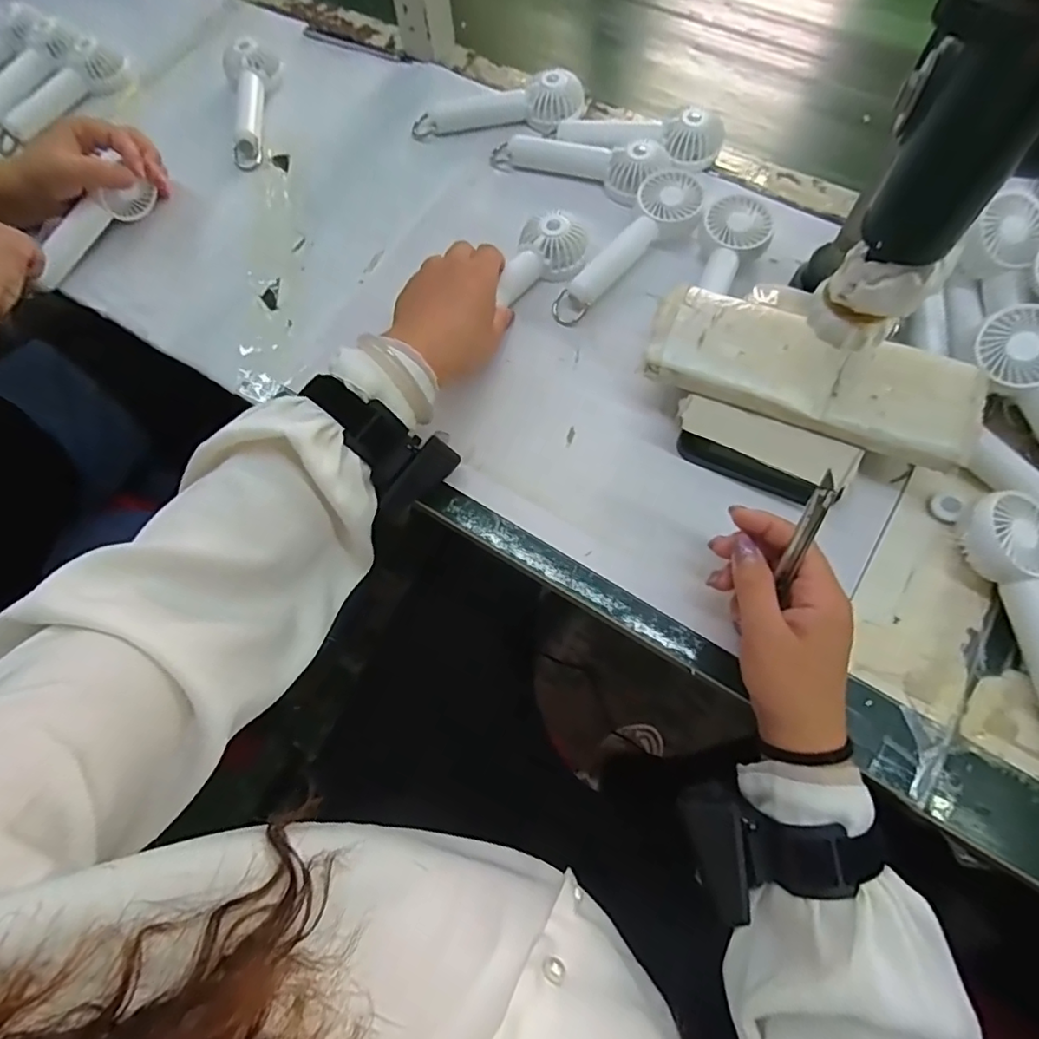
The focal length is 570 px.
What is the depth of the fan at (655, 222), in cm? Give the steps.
Endpoints: (682, 169), (566, 326)
Real size: about 16.3 cm
Size in pixels = sqrt((682 - 566)^2 + (326 - 169)^2) = 195 px
Depth = focal length * real size / size in pixels = 570 * 16.3 / 195 = 47.6 cm
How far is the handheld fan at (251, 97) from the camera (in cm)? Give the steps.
Endpoints: (241, 37), (256, 167)
Real size: about 13.2 cm
Size in pixels = sqrt((256 - 241)^2 + (167 - 37)^2) = 131 px
Depth = focal length * real size / size in pixels = 570 * 13.2 / 131 = 57.4 cm
